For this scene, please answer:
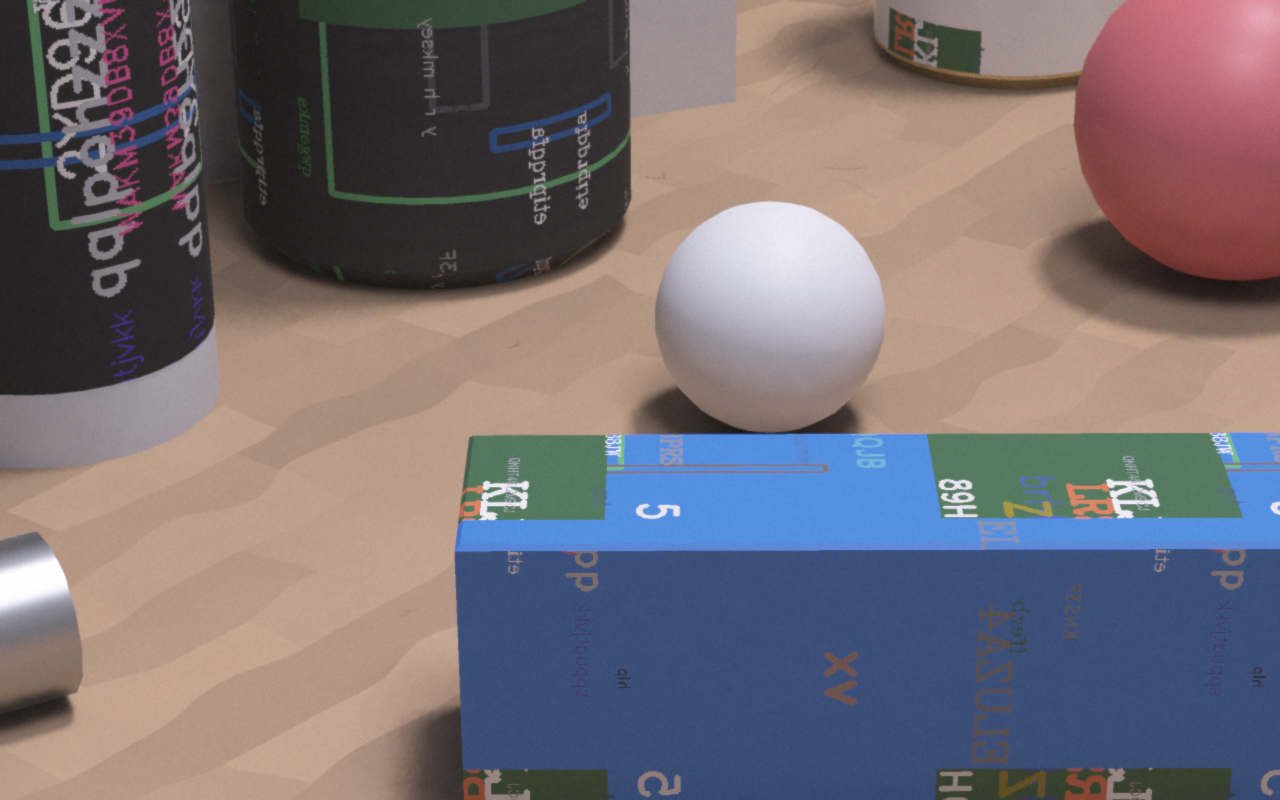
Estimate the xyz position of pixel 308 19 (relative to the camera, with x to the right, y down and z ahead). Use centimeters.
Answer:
(-6.6, -7.6, 59.8)

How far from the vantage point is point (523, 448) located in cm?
45.3

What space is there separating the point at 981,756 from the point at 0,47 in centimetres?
21.0

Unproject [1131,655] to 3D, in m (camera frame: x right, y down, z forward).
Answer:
(0.071, 0.037, 0.433)

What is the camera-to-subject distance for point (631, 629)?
432mm

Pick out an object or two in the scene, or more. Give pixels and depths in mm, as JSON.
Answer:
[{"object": "ball", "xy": [770, 316], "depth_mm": 537}]

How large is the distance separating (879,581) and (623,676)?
40 millimetres

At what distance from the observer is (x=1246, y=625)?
1.413 ft

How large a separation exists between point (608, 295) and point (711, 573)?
199 mm

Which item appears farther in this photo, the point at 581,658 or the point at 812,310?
the point at 812,310

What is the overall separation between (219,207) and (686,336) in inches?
6.33

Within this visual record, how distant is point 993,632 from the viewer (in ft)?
1.42

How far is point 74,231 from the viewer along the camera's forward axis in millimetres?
534

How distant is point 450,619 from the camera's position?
19.76 inches

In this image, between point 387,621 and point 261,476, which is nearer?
point 387,621

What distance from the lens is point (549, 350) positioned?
59.7cm

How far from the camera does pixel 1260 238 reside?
23.45 inches

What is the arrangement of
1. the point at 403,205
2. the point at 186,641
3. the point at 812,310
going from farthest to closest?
the point at 403,205 > the point at 812,310 > the point at 186,641
